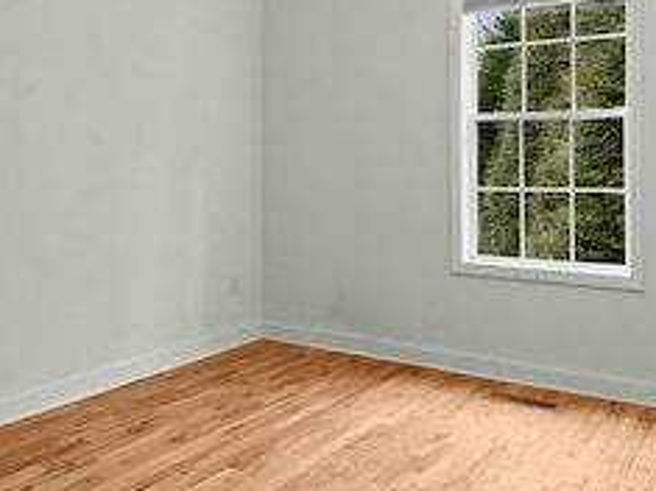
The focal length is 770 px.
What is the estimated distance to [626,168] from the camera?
3925mm

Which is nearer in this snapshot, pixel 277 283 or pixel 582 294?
pixel 582 294

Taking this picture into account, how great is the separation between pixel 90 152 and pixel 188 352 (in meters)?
1.37

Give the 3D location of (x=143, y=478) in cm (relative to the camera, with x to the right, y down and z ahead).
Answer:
(-70, 85, 294)

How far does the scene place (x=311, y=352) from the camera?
482 cm

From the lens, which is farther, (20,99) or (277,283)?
(277,283)

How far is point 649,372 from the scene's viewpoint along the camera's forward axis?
396 centimetres

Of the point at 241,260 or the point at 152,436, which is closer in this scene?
the point at 152,436

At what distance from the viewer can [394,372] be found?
4452 mm

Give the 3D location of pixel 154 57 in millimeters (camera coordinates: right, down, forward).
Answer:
(-975, -1058, 4164)

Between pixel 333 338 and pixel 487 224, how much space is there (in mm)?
1174

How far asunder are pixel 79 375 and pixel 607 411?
2527mm

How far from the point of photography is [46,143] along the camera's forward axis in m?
3.57

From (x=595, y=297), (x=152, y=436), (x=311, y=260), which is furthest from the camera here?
(x=311, y=260)

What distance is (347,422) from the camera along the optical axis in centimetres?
361

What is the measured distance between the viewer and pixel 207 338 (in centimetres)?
470

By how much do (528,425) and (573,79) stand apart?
1.82m

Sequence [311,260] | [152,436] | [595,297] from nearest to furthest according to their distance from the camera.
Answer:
[152,436] → [595,297] → [311,260]

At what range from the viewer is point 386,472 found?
10.1ft

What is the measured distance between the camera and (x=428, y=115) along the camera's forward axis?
176 inches

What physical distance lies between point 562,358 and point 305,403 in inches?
53.4

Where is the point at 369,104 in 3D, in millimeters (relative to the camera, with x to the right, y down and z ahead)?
(237, -866, 4644)

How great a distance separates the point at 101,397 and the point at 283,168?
188 centimetres
